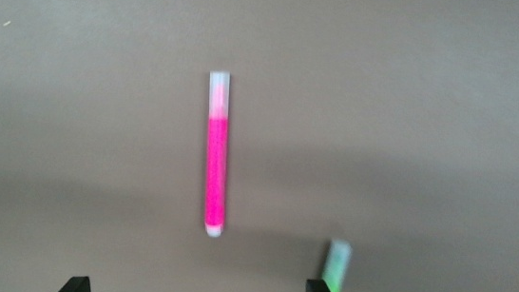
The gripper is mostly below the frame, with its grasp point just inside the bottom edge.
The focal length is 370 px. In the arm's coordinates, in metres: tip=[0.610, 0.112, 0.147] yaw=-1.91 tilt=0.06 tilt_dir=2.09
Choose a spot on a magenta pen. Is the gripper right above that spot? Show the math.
Magenta pen: pixel (219, 79)
Going straight down, the gripper lands at: (218, 199)
Offset right in the picture ≈ 0.001 m
Offset up in the picture ≈ 0.096 m
Picture right, in the arm's axes = (cos(yaw), sin(yaw)) = (cos(-1.91), sin(-1.91)) = (-0.333, -0.943)
Picture up, in the arm's axes = (-sin(yaw), cos(yaw)) = (0.943, -0.333)
Move = offset right · picture right + offset up · picture up = 0.001 · (-0.333, -0.943) + 0.096 · (0.943, -0.333) = (0.090, -0.033) m
Target = tip + move = (0.610, 0.112) + (0.090, -0.033) = (0.700, 0.079) m
Distance to move = √(0.090² + (-0.033)²) = 0.096 m
Lined up (within 0.02 m)? 0.096 ≥ 0.02, so no
